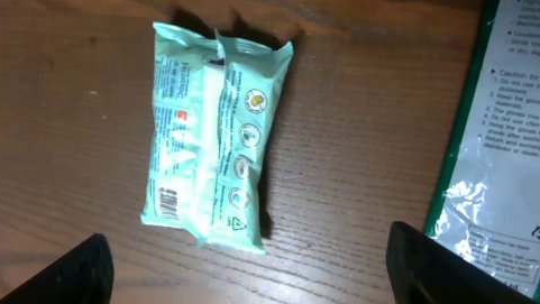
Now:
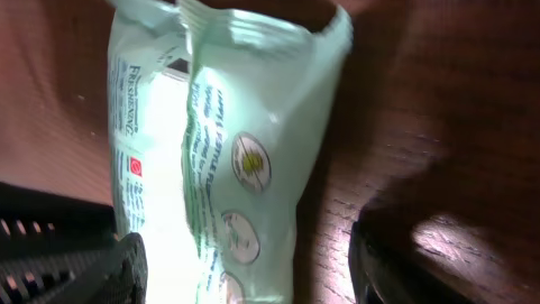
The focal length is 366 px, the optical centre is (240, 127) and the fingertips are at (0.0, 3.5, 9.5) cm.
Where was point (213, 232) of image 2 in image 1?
[230, 141]
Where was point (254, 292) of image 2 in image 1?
[255, 160]
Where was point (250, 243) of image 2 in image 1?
[255, 136]
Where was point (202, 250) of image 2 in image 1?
[221, 154]
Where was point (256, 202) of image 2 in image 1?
[258, 117]
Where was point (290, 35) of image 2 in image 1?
[264, 50]
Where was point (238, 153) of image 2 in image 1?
[249, 98]
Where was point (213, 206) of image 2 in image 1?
[233, 126]
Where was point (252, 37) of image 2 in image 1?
[248, 50]
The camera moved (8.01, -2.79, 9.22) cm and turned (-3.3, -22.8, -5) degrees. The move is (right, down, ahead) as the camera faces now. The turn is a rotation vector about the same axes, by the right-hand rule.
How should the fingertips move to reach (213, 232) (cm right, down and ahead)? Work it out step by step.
Same point in image 1: (230, 141)
Lens distortion: small
With the camera's turn undone = (230, 141) rotated by (3.3, 22.8, 5) degrees = (382, 126)
Parallax in x = 382 - 213 = 169 px
Pixels from centre = 382 - 240 = 142 px
Depth = (focal length * move right - pixels from centre * move ahead) / parallax = (366 * 8.01 - 142 * 9.22) / 169 = (2931.66 - 1309.24) / 169 = 1622.42 / 169 = 9.6 cm
Right of the camera = (x - centre x) * depth / focal length = (213 - 240) * 9.6 / 366 = -0.7 cm
Down from the camera = (y - centre y) * depth / focal length = (232 - 127) * 9.6 / 366 = 2.8 cm
From the fingertips = (right, down, depth) - fingertips = (-0.7, 2.8, 9.6) - (0.0, 3.5, 9.5) = (-0.7, -0.7, 0.1) cm
Would the fingertips close on that exact spot? yes
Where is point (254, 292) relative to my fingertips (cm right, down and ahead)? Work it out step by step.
Same point in image 1: (255, 160)
Lens distortion: small
With the camera's turn undone = (255, 160) rotated by (3.3, 22.8, 5) degrees = (409, 149)
Parallax in x = 409 - 254 = 155 px
Pixels from centre = 409 - 240 = 169 px
Depth = (focal length * move right - pixels from centre * move ahead) / parallax = (366 * 8.01 - 169 * 9.22) / 155 = (2931.66 - 1558.18) / 155 = 1373.48 / 155 = 8.9 cm
Right of the camera = (x - centre x) * depth / focal length = (254 - 240) * 8.9 / 366 = 0.3 cm
Down from the camera = (y - centre y) * depth / focal length = (292 - 127) * 8.9 / 366 = 4.0 cm
From the fingertips = (right, down, depth) - fingertips = (0.3, 4.0, 8.9) - (0.0, 3.5, 9.5) = (0.3, 0.5, -0.6) cm
Would the fingertips close on that exact spot? yes
